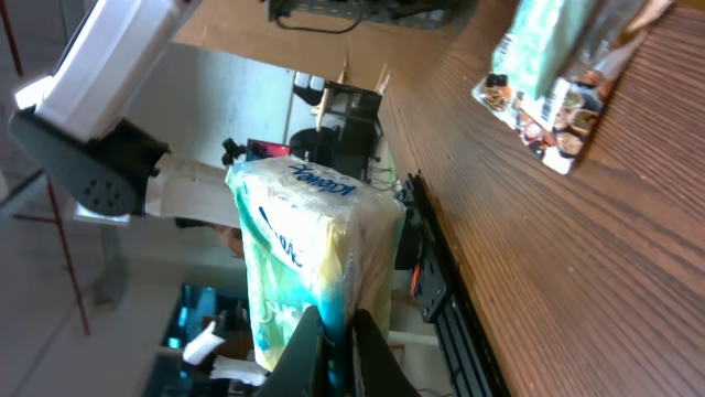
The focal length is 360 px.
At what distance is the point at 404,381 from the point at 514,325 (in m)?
0.307

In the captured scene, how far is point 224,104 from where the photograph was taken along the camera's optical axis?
133.21 inches

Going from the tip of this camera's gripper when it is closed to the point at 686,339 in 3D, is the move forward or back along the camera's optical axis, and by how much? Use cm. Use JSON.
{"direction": "forward", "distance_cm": 9.6}

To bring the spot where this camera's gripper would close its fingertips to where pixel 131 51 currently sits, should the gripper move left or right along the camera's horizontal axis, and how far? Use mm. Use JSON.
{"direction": "left", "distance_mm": 192}

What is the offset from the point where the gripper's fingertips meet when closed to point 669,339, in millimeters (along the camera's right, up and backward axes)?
(180, -45, -104)

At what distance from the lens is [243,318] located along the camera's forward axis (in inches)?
43.69

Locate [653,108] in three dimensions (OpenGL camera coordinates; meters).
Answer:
(0.200, 0.058, -0.232)

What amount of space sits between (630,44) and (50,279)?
14.475 ft

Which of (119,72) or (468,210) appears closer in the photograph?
(119,72)

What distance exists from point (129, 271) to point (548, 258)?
4.886m

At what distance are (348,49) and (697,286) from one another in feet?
2.595

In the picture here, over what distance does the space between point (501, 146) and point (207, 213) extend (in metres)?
0.338

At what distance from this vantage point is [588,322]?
0.248 m

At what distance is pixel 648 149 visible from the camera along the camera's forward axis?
0.759 ft

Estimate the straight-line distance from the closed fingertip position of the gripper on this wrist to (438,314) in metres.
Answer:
0.363

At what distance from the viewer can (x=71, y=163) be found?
1.106ft

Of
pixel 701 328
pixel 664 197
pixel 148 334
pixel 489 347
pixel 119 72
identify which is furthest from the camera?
pixel 148 334

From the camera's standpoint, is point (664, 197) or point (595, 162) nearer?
point (664, 197)

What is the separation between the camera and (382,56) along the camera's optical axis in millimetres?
866

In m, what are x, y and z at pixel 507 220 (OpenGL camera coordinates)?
(0.161, -0.023, -0.361)

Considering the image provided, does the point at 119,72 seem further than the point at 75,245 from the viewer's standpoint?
No

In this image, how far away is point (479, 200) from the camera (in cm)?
42.1

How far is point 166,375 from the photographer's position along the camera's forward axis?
379.9cm

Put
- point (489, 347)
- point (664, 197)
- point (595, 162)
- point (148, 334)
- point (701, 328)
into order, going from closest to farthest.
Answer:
point (701, 328) → point (664, 197) → point (595, 162) → point (489, 347) → point (148, 334)

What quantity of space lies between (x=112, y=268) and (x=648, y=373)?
4.938m

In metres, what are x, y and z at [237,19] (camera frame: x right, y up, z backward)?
(-0.251, 0.398, -0.796)

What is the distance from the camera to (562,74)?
0.273 metres
